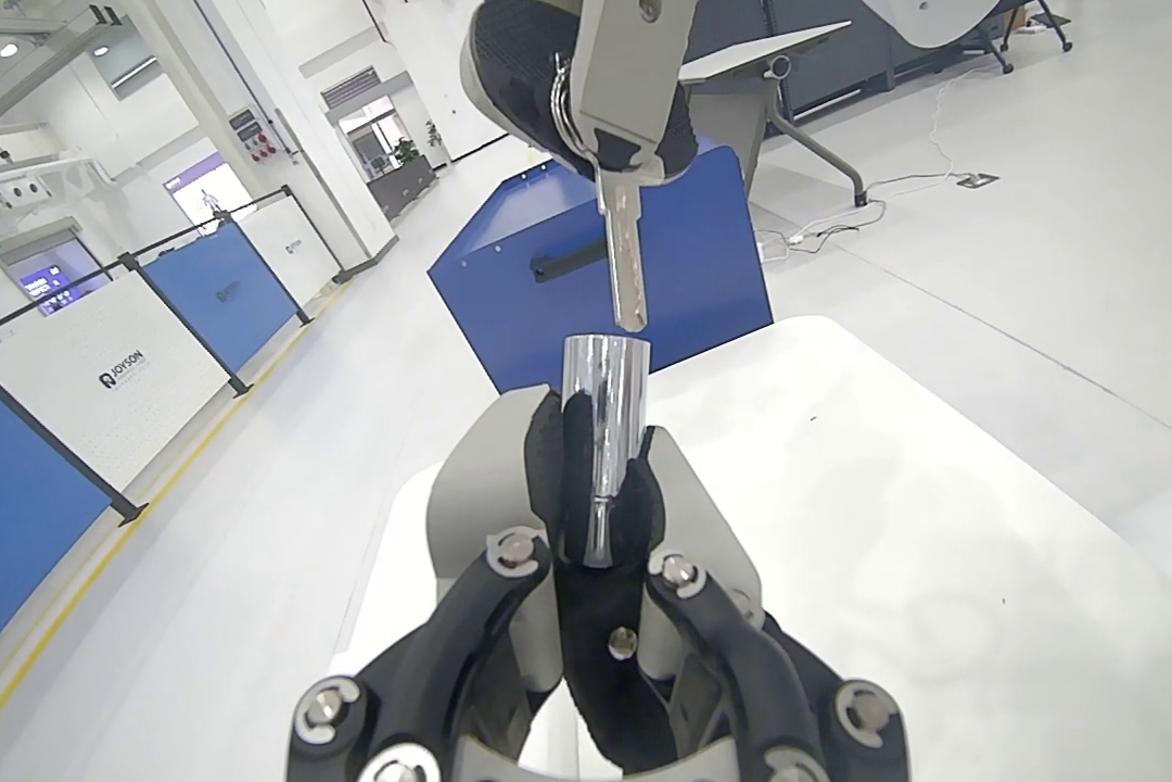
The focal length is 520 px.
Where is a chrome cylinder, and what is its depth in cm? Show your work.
Position in the image: (606, 370)
Endpoints: (597, 567), (607, 336)
Span in pixels = sqrt((607 - 597)**2 + (567 - 336)**2) = 231 px
Actual span ~ 4.9 cm
Distance from the camera = focal length * actual span / span in pixels = 520 * 4.9 / 231 = 11.0 cm
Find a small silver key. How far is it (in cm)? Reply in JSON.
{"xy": [620, 194], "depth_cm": 11.6}
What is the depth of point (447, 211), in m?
6.257
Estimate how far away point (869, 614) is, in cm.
33.4
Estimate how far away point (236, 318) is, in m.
4.102
